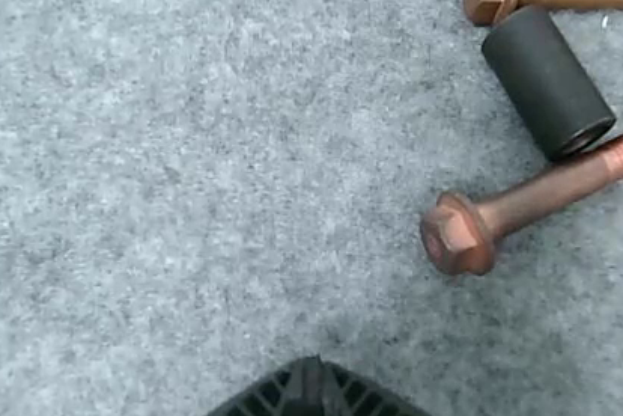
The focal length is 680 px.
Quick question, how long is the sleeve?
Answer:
Roughly 36 millimeters at its longest.
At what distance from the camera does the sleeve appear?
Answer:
159 millimeters.
